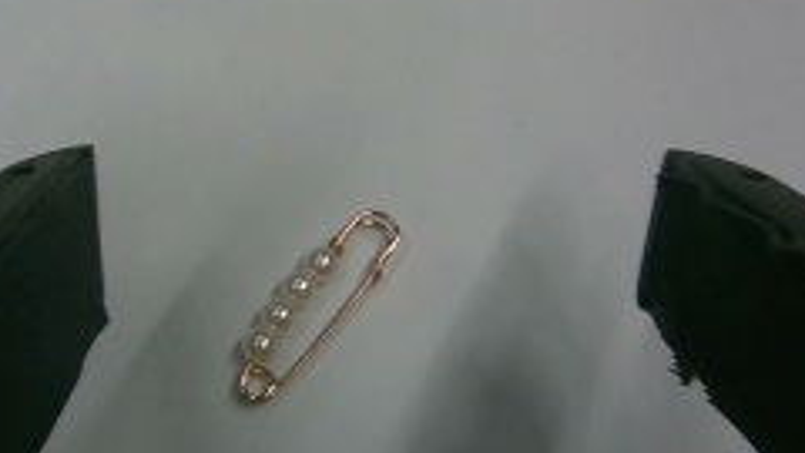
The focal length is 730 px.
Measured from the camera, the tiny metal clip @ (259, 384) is twelve centimetres away.
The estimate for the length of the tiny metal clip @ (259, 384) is four centimetres.
